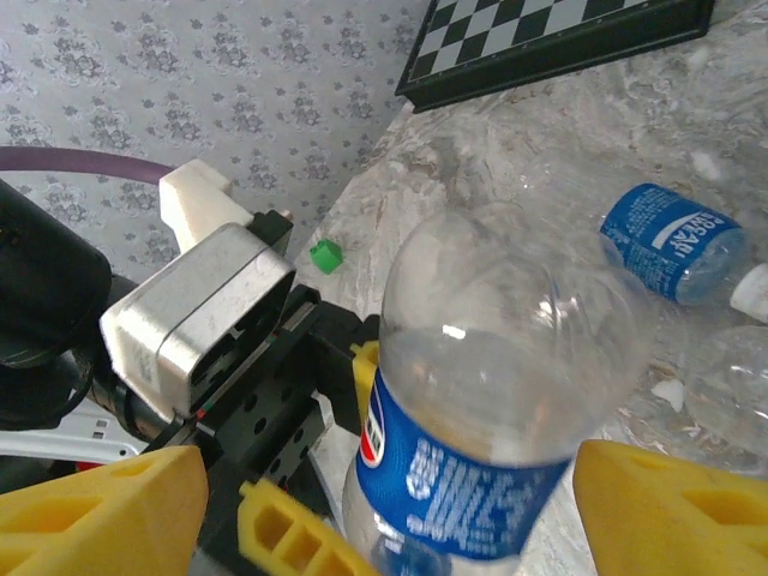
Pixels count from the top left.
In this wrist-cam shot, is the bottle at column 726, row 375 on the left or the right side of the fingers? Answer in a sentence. The answer is right.
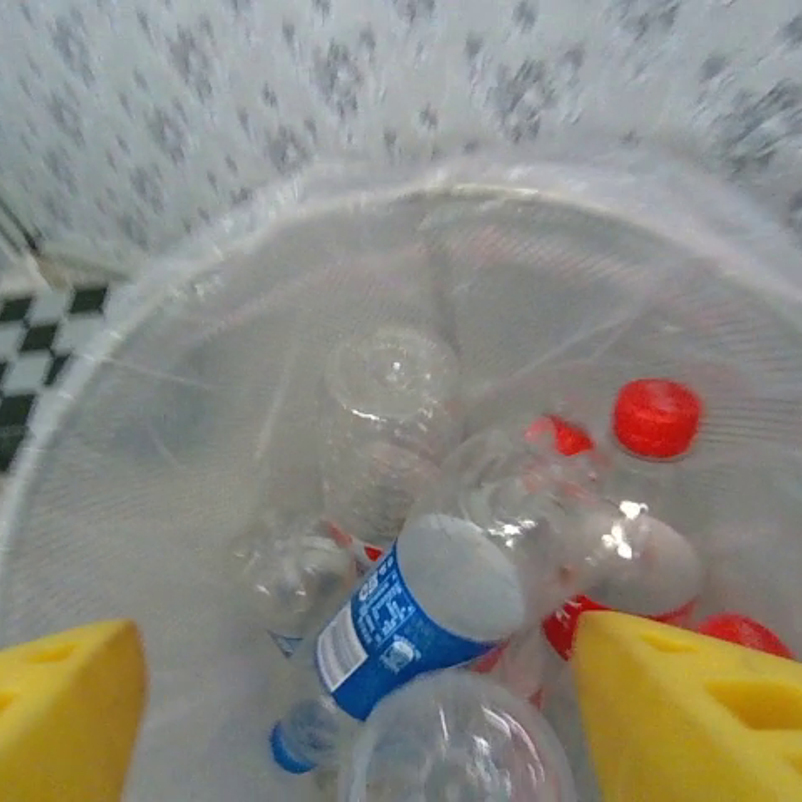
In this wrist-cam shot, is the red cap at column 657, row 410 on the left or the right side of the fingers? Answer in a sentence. The answer is right.
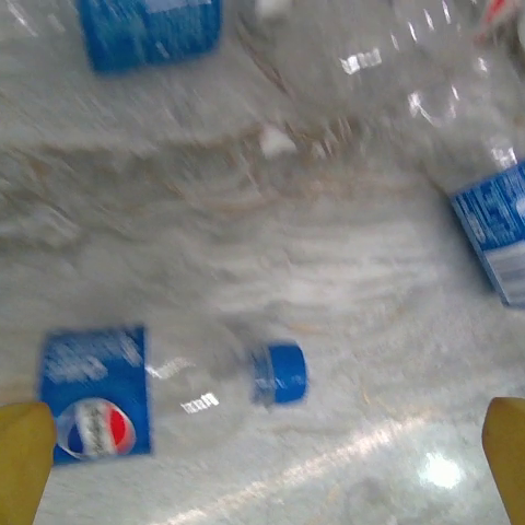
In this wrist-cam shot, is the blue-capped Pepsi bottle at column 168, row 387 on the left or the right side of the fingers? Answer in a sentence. The answer is left.
